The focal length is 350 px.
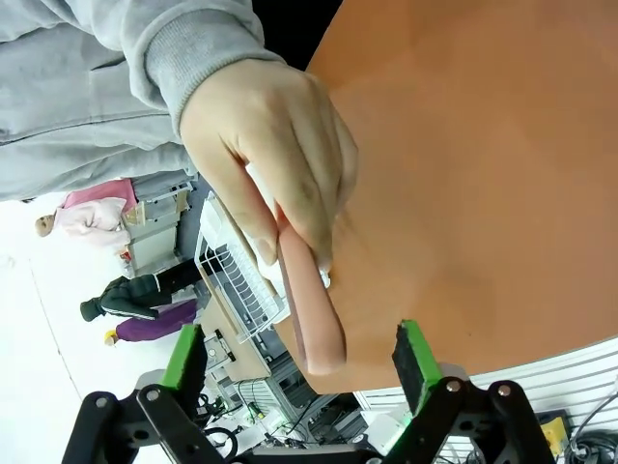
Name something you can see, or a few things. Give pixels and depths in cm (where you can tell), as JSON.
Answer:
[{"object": "pink-handled lint roller", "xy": [309, 301]}, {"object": "reddish-brown table", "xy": [483, 145], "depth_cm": 37.6}]

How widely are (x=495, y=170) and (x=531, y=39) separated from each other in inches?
6.49

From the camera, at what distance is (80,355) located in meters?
3.989

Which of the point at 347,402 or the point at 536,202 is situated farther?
the point at 347,402

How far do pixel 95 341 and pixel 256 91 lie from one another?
517.1 cm

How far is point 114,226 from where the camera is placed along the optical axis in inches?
92.34

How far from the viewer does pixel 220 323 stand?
7.175 ft

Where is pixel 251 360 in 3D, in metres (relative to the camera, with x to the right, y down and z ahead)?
(-0.340, 0.715, 1.994)

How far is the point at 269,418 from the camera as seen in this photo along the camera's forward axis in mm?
1844

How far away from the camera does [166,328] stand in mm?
4085

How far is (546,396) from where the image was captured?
1.592ft

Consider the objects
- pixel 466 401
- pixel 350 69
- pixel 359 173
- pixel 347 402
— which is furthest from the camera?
pixel 347 402

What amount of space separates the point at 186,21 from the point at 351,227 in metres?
0.466

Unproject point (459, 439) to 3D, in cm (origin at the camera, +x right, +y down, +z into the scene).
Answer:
(36.8, 48.7, 70.6)

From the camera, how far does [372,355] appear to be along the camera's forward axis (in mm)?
719

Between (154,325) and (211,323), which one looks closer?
(211,323)

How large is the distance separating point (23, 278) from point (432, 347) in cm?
548.8

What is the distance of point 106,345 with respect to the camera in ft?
13.818
